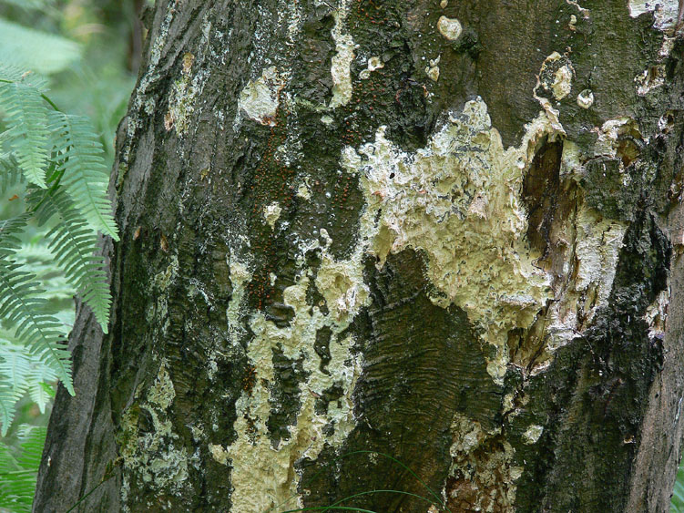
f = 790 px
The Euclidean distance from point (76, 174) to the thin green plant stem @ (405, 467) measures 31 cm.
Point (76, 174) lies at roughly 55 cm from the camera.
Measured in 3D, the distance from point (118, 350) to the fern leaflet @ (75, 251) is 9 cm.
